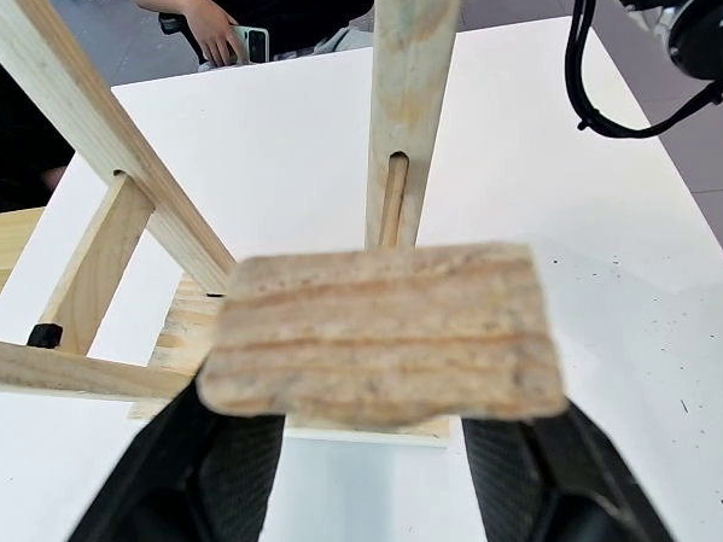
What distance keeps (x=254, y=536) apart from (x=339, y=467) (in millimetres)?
178

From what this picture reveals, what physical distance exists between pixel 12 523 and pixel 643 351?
0.451m

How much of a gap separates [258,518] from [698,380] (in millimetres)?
307

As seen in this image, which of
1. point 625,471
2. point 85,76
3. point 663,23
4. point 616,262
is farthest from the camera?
point 616,262

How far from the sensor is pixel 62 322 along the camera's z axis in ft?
0.435

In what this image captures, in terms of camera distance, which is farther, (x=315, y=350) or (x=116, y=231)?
(x=116, y=231)

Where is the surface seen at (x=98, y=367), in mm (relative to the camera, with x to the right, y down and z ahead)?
(-101, 37, 138)

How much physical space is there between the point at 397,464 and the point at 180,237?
7.54 inches

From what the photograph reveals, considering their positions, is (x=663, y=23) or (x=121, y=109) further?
(x=663, y=23)

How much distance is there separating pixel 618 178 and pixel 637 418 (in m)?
0.221

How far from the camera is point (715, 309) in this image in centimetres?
27.0

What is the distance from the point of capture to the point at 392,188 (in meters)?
0.112

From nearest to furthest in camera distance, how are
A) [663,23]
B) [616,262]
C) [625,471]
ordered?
[625,471] → [663,23] → [616,262]

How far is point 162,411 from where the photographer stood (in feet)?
0.203

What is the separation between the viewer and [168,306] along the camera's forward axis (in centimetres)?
31.0

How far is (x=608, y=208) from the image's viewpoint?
0.327 metres

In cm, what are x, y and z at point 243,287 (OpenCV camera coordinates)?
(-2.1, 0.3, 6.4)

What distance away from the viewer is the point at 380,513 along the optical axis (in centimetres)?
21.9

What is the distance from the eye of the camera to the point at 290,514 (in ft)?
0.729

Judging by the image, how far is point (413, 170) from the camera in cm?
11.2

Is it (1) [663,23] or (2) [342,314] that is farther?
(1) [663,23]

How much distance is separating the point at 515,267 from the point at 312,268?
35 millimetres

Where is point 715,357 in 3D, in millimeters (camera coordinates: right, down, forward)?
(251, 61, 252)
